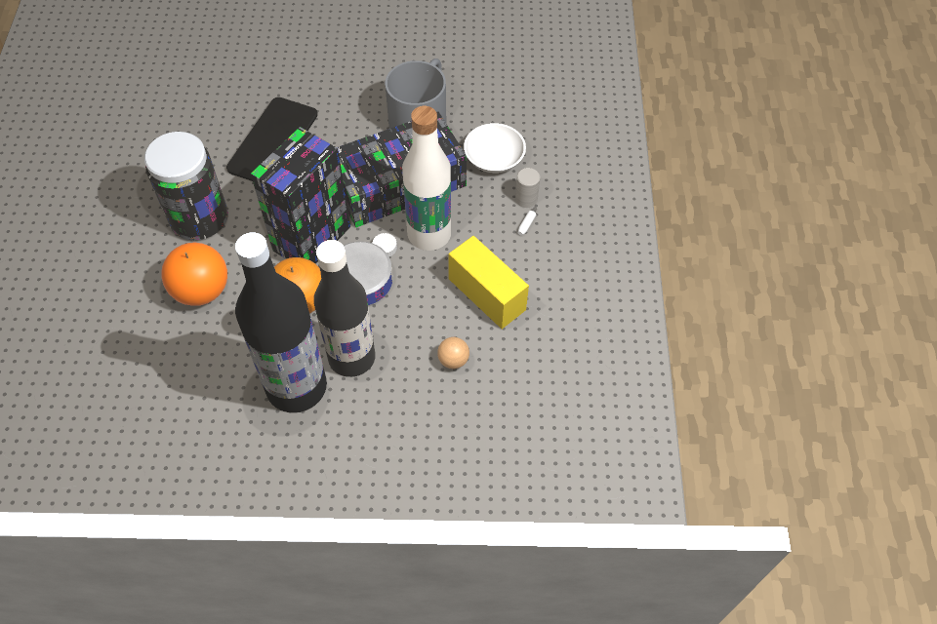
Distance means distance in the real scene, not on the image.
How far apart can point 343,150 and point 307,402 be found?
1.175 feet

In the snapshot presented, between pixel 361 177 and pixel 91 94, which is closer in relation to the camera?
pixel 361 177

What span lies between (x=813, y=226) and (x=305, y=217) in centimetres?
160.6

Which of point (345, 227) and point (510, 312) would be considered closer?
point (510, 312)

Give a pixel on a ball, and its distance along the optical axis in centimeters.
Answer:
(453, 352), 116.4 centimeters

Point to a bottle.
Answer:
[427, 184]

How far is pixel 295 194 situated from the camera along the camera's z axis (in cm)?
113.6

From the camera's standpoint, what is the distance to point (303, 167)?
3.770 feet

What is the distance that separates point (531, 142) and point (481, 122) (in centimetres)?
8.2

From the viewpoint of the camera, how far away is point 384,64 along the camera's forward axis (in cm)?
146.7

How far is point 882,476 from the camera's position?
80.41 inches

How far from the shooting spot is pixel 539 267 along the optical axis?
4.182ft

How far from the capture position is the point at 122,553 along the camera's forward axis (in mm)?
810

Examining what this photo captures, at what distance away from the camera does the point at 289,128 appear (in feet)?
4.551

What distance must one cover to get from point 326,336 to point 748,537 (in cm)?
54.1

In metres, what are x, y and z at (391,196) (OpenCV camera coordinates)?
(-0.103, -0.156, 1.285)

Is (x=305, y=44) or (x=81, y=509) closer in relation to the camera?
(x=81, y=509)

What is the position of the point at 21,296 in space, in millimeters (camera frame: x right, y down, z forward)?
(-583, -20, 1243)

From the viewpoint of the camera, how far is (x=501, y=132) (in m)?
1.378
